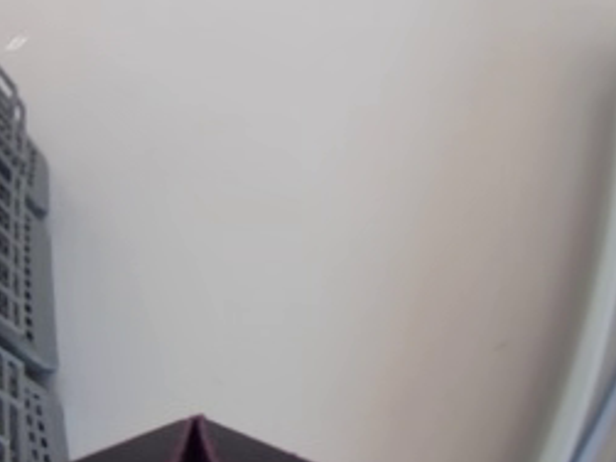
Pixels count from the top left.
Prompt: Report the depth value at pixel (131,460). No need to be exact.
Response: Approx. 0.07 metres

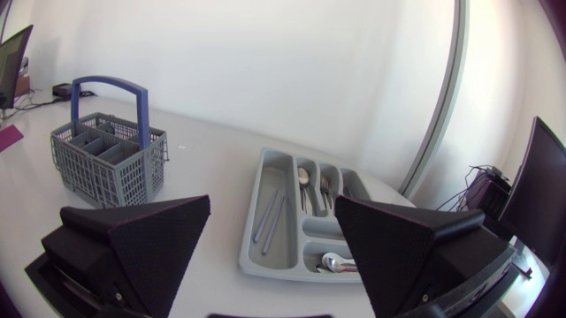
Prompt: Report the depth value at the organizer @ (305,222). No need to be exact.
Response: Approx. 0.34 metres

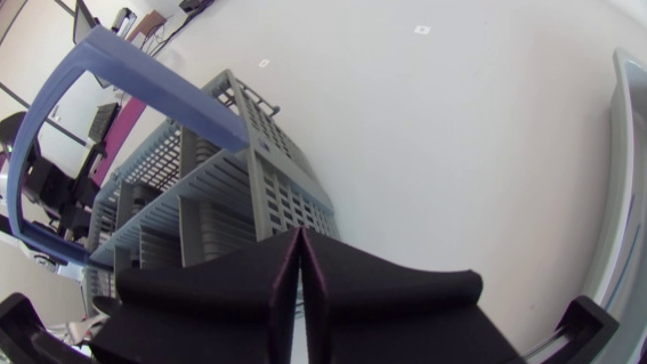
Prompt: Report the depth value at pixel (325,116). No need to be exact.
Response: Approx. 0.26 metres

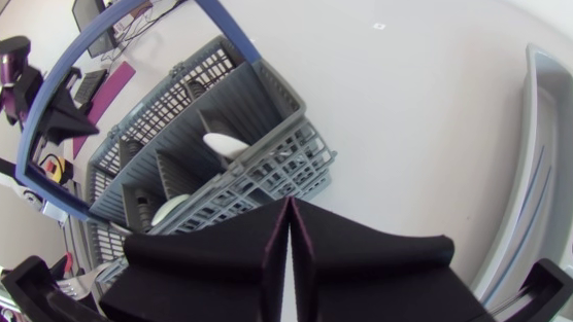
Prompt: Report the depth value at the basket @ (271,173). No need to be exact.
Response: Approx. 0.16 metres

